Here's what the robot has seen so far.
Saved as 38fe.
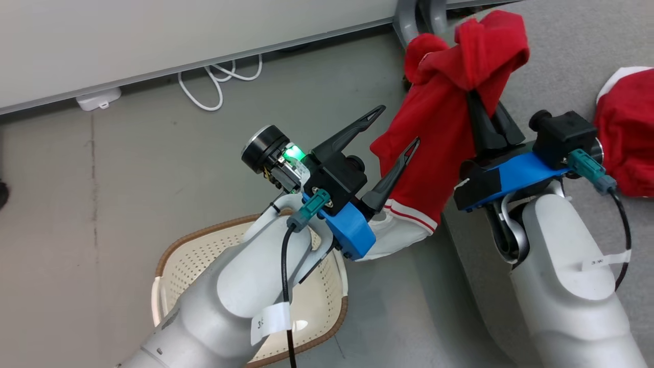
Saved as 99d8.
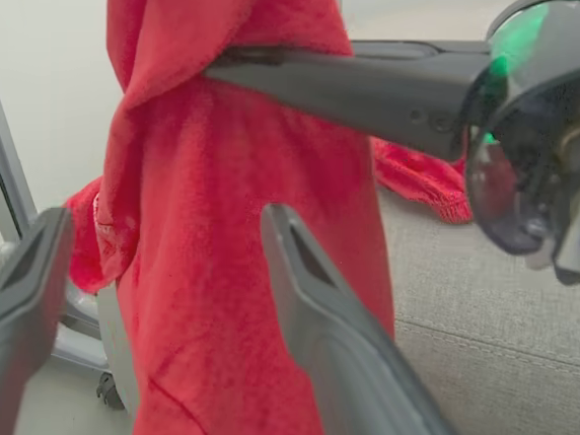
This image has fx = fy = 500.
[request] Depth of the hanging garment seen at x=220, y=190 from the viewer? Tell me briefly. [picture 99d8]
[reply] Approximately 15.7 cm.
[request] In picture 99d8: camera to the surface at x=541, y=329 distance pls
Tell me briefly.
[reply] 34.8 cm or so.
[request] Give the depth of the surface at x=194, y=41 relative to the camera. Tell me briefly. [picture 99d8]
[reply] Roughly 14.1 cm from the viewpoint.
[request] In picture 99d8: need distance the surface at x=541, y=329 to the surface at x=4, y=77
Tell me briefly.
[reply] Roughly 65.8 cm in a straight line.
